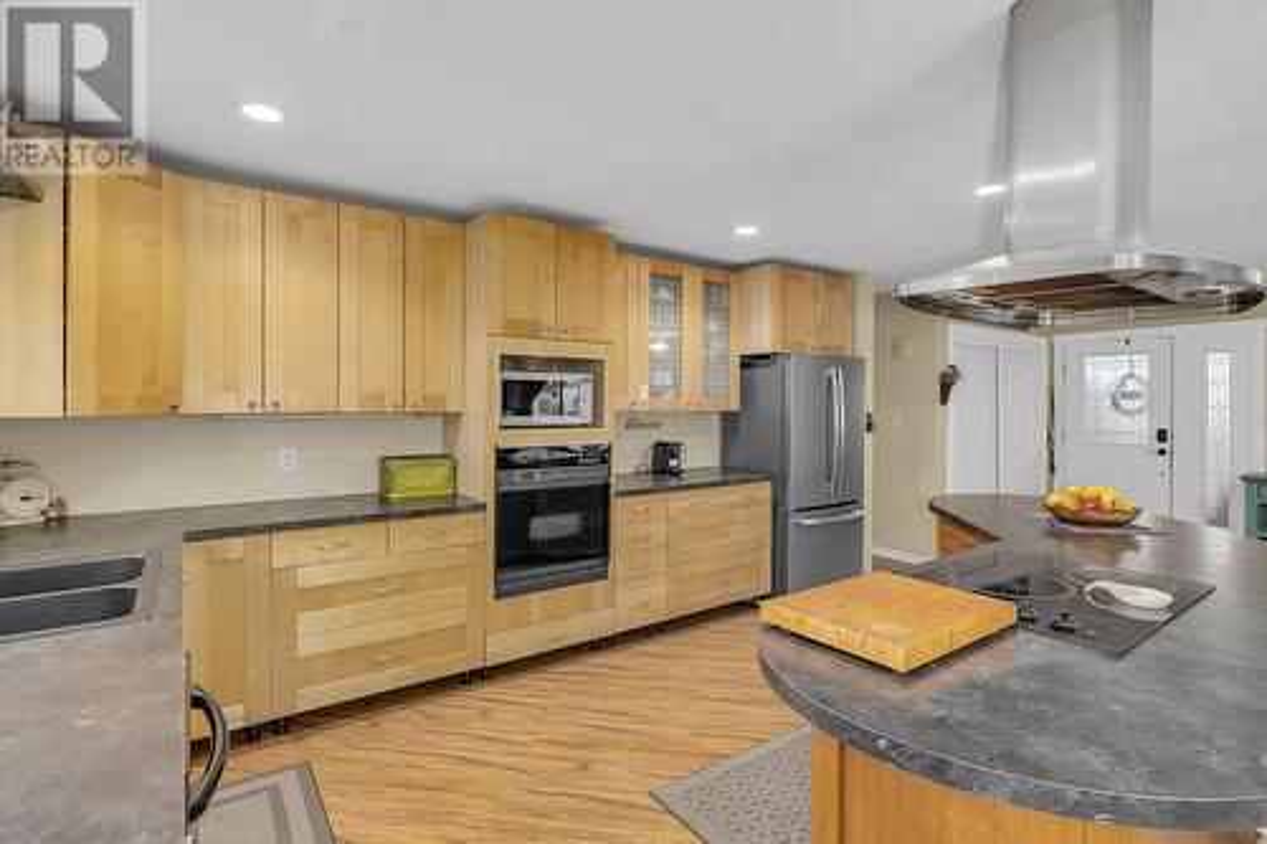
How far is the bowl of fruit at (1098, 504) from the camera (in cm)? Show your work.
Edge pixels: (1044, 507), (1139, 507)
Physical span ≈ 37.3 cm
Span in pixels = 1139 − 1044 = 95 px
Focal length ≈ 640 px
Depth = focal length × physical span ÷ span in pixels = 640 × 37.3 ÷ 95 = 251.3 cm
